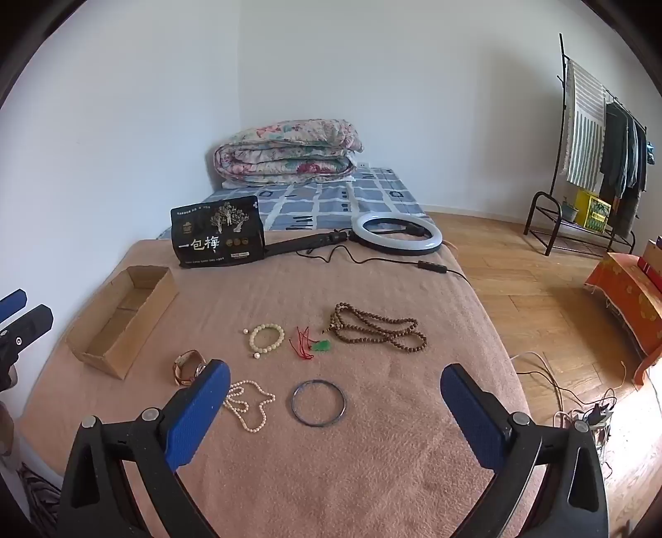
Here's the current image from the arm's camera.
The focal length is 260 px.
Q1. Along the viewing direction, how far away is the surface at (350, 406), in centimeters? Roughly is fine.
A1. approx. 30 cm

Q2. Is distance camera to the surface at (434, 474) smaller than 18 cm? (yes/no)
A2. no

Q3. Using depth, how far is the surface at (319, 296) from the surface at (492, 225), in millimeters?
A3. approx. 1714 mm

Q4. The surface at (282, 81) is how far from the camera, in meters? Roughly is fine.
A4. approx. 1.21 m

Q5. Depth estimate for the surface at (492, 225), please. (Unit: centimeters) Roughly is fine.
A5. approx. 159 cm

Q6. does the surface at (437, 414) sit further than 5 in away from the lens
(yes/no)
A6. yes

